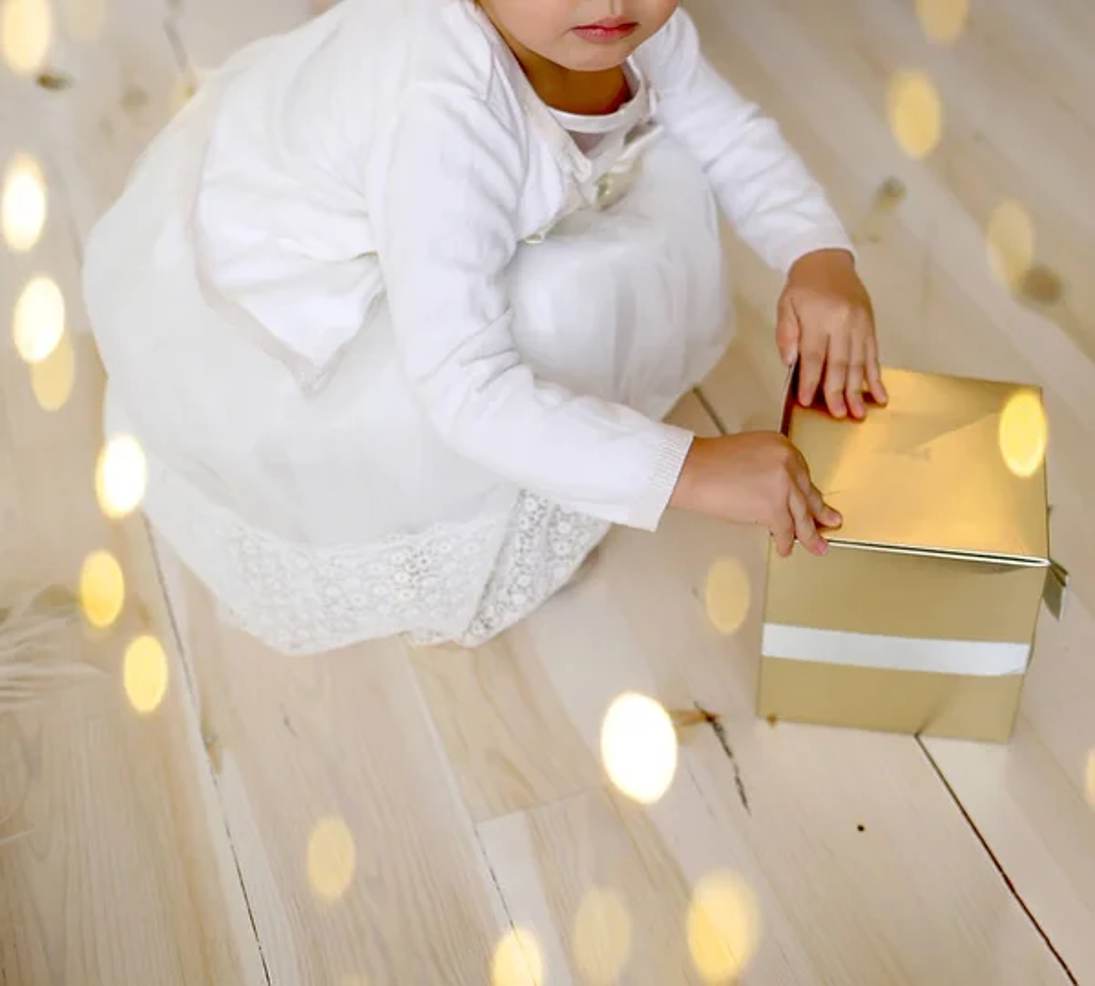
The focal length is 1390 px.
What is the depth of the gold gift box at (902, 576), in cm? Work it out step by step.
Edges: (897, 368), (897, 733)
Actual span ≈ 23.3 cm
Span in the image = 733 - 368 = 365 px
Depth = focal length · actual span / span in the image = 1390 · 23.3 / 365 = 88.7 cm
